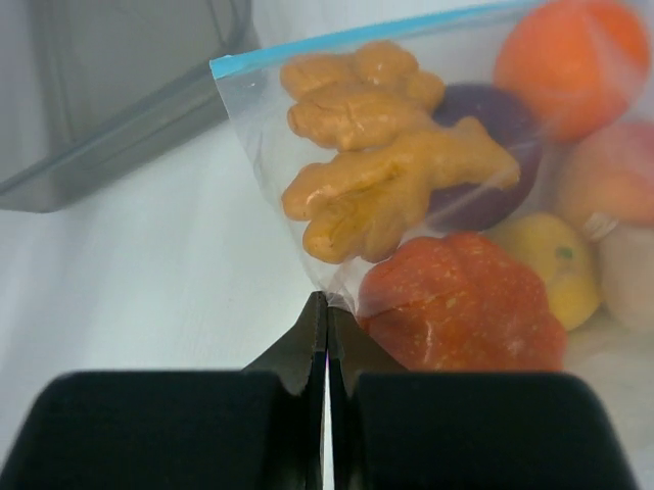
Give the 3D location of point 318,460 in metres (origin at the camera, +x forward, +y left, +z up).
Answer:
(0.073, 0.002, -0.039)

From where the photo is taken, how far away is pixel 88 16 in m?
0.423

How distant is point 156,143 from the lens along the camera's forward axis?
35.8cm

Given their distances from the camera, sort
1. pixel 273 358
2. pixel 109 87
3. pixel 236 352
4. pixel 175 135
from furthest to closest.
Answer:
pixel 109 87
pixel 175 135
pixel 236 352
pixel 273 358

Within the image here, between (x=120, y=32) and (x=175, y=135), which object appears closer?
(x=175, y=135)

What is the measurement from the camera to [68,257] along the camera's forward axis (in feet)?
1.223

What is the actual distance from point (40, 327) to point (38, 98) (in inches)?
9.67

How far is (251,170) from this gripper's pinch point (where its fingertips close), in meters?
0.206

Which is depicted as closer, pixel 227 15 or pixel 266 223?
pixel 266 223

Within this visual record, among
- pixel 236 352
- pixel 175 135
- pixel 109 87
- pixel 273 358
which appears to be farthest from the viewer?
pixel 109 87

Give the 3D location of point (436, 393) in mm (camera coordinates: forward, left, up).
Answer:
(33, -9, -12)

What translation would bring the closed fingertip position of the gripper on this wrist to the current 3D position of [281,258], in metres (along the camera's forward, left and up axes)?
(0.156, 0.036, 0.012)

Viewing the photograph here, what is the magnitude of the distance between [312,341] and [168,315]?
0.878 feet

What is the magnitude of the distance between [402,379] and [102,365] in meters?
0.377

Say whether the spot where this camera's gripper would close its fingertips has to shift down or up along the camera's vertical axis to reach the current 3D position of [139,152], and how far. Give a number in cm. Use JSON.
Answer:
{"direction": "up", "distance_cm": 10.8}

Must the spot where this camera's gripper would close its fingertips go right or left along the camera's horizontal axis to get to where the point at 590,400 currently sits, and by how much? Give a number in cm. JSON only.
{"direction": "right", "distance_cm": 2.3}

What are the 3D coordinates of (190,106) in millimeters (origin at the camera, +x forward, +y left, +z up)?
(315, 111, 113)

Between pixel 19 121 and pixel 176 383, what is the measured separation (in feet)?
1.748

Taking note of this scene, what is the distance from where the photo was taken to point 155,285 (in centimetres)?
33.7

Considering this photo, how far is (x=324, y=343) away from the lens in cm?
9.9

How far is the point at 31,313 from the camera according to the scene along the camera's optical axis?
1.234 ft

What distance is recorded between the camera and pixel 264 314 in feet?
0.990

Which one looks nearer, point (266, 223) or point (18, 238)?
point (266, 223)

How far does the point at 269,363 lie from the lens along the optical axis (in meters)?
0.082

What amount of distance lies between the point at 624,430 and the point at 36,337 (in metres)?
0.462

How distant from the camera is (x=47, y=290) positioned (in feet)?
1.229

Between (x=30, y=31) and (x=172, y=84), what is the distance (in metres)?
0.334
